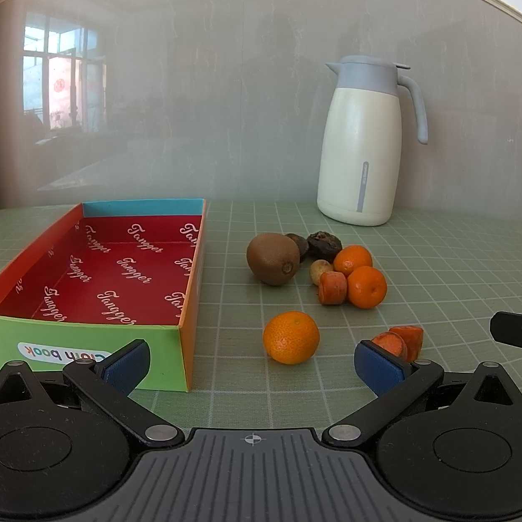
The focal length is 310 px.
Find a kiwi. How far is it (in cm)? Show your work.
Location: (273, 254)
Endpoints: (246, 259), (299, 259)
Span in the image = 299 − 246 = 53 px
True span ≈ 5.1 cm
Depth = focal length × true span / span in the image = 310 × 5.1 / 53 = 29.8 cm
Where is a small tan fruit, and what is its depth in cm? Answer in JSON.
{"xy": [319, 266], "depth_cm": 30.8}
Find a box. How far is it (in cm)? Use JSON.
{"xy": [112, 273], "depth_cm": 31.7}
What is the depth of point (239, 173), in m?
0.560
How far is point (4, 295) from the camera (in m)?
0.207
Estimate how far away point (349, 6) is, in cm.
40.0
